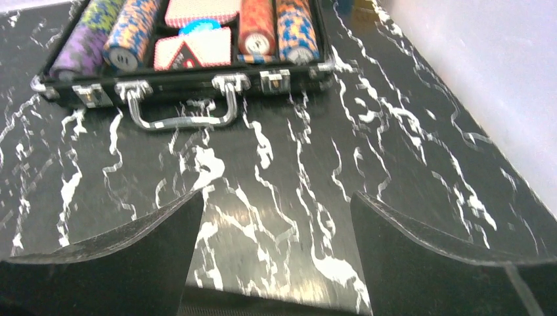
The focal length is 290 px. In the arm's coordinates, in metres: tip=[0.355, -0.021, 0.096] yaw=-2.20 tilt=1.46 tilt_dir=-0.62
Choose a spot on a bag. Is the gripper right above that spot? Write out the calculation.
Bag: at (136, 85)
Spot straight below the gripper: (282, 247)
Gap right in the image ~ -0.137 m
Gap up in the image ~ 0.142 m
Image right, in the arm's axes = (cos(yaw), sin(yaw)) = (cos(-2.20), sin(-2.20)) = (-0.589, -0.808)
Image up, in the arm's axes = (-sin(yaw), cos(yaw)) = (0.808, -0.589)
Move = gap right * image right + gap up * image up = -0.137 * (-0.589, -0.808) + 0.142 * (0.808, -0.589) = (0.195, 0.027) m
Target = tip + move = (0.355, -0.021) + (0.195, 0.027) = (0.550, 0.006) m
Length of the move = sqrt(0.195**2 + 0.027**2) = 0.197 m
Lined up (within 0.02 m)? 0.197 >= 0.02, so no
